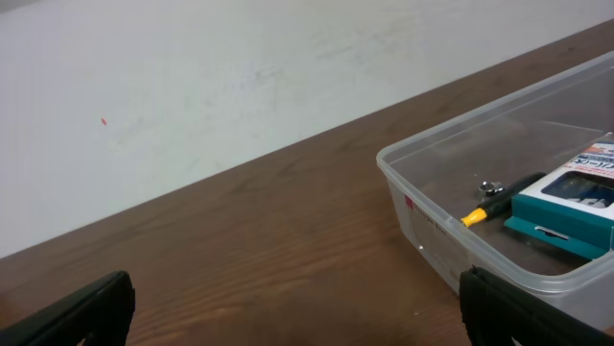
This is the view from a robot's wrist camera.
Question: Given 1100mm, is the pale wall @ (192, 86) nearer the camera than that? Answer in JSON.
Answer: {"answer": true}

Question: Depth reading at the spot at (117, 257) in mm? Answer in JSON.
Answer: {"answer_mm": 472}

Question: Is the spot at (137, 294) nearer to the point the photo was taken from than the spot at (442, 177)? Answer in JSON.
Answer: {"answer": true}

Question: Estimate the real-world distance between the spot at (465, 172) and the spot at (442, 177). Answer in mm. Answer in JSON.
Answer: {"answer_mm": 31}

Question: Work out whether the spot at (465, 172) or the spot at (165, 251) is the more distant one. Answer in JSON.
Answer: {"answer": "spot at (165, 251)"}

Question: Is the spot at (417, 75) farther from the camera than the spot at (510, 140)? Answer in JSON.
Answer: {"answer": true}

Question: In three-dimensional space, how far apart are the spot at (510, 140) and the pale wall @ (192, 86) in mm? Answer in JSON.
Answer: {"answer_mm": 485}

